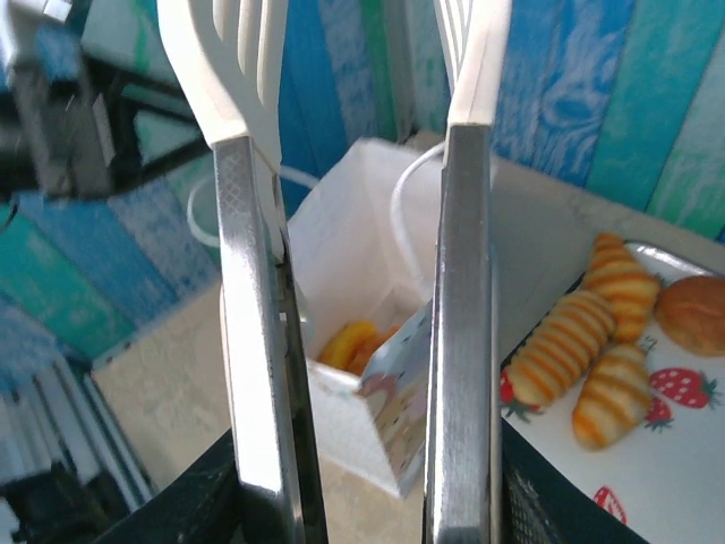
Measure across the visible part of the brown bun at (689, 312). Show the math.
Real size ≈ 8.4 cm
Edge pixels: (689, 277), (689, 350)
Apparent size = 350 − 277 = 73 px
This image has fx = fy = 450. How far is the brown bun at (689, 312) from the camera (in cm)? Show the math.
Distance = focal length × real size / apparent size = 450 × 8.4 / 73 = 51.8 cm
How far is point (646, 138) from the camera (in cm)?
59.2
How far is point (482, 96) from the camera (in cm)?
7.5
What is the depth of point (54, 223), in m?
0.554
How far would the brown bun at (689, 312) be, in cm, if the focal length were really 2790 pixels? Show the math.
Distance = focal length × real size / apparent size = 2790 × 8.4 / 73 = 321.0 cm
